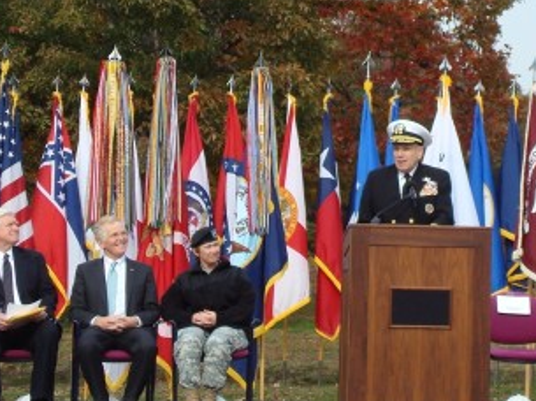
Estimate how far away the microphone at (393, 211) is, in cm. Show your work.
Edge pixels: (369, 220), (415, 205)
Actual size across the line of sight ≈ 26.2 cm
Size in the image = √((415 - 369)² + (220 - 205)²) = 48 px
Focal length ≈ 1620 px
Distance = focal length × actual size / size in the image = 1620 × 26.2 / 48 = 884.2 cm
